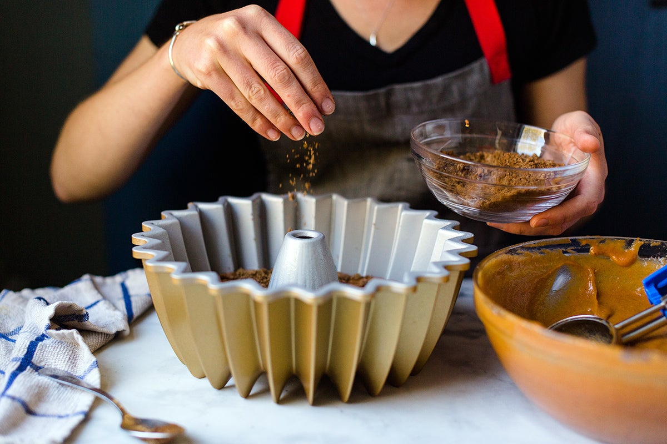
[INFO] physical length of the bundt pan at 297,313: 22.8 cm
